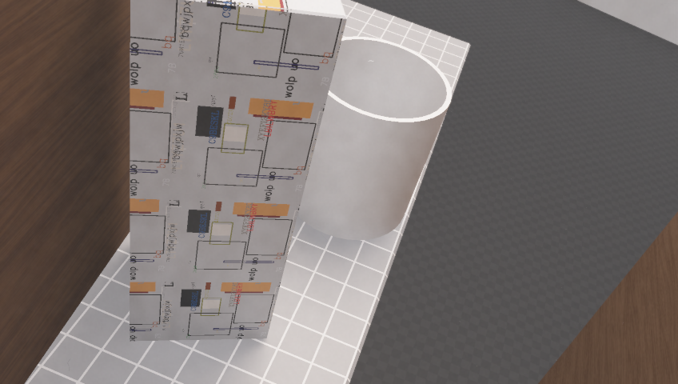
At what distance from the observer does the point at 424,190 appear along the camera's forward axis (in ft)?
5.476

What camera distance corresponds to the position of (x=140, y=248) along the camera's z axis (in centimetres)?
28.4

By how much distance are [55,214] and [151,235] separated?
0.042 metres

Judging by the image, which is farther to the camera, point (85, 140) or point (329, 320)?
point (329, 320)

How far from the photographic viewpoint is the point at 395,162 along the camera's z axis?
376mm

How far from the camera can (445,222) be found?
1.598 m

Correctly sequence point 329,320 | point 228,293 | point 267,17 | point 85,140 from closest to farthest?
point 267,17 → point 85,140 → point 228,293 → point 329,320

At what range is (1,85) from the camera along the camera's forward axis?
0.690ft

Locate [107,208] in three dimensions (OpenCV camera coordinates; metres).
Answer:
(-0.120, 0.008, 0.336)

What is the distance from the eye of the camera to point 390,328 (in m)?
1.329

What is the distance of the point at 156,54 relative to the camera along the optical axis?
0.717 feet

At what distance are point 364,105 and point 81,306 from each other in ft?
0.725

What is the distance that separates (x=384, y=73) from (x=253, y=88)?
20.6 cm

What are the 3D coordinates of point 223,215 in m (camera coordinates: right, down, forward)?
(-0.049, 0.010, 0.278)

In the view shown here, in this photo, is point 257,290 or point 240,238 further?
point 257,290

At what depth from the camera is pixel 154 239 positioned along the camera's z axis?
0.282 m

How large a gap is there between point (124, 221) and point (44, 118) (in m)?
0.132

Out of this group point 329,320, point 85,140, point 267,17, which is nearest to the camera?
point 267,17

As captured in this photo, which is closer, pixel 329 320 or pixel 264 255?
pixel 264 255

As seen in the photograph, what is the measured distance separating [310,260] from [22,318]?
0.167 m

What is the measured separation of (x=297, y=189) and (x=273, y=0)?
0.085 meters

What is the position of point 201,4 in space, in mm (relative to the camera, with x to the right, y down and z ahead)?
(-44, -60, 209)

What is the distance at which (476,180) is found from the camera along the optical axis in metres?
1.745
